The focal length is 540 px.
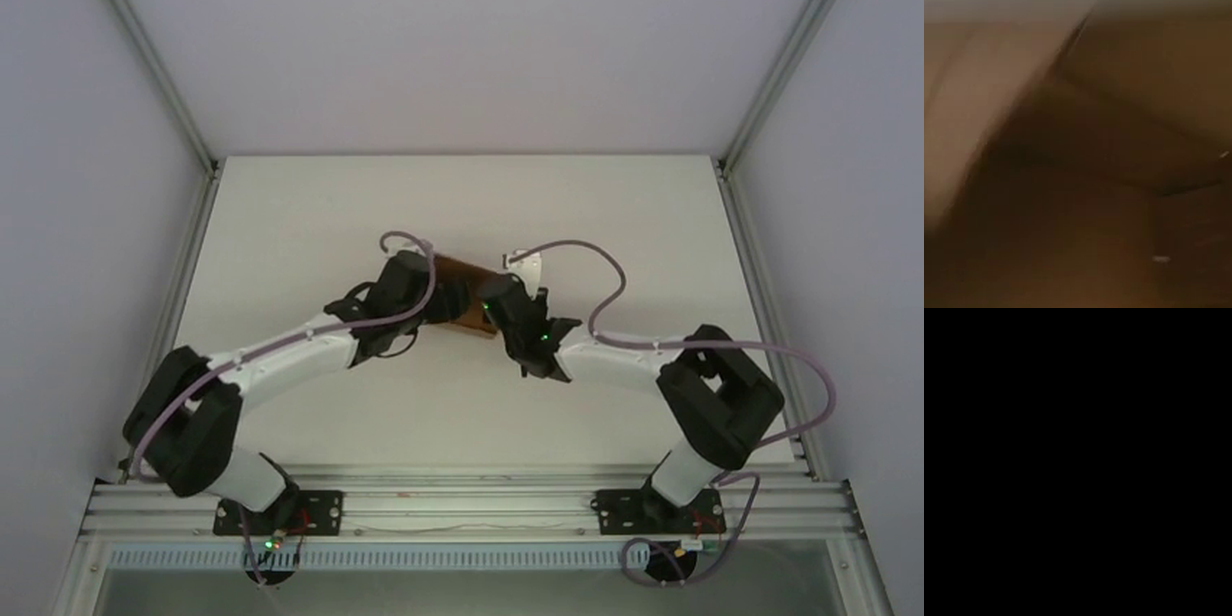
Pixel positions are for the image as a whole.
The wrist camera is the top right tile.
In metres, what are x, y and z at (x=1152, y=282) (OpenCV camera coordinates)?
(0.032, 0.056, 0.229)

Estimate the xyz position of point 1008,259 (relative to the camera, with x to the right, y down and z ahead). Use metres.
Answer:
(-0.027, 0.041, 0.208)

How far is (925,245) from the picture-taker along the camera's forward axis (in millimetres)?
198

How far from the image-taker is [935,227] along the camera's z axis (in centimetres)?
20.2

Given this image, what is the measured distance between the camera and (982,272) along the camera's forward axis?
0.203 m

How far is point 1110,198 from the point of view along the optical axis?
0.764ft

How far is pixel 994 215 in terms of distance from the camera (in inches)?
8.35

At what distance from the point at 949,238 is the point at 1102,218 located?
0.064 meters

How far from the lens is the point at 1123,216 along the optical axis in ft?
0.763

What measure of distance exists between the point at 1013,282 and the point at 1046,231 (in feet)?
0.081

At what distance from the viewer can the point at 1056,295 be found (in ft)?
0.693

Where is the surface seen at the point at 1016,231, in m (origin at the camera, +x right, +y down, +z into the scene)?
(-0.024, 0.031, 0.213)

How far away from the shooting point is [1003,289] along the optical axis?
0.670 ft

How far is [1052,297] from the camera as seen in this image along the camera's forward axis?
0.690 feet
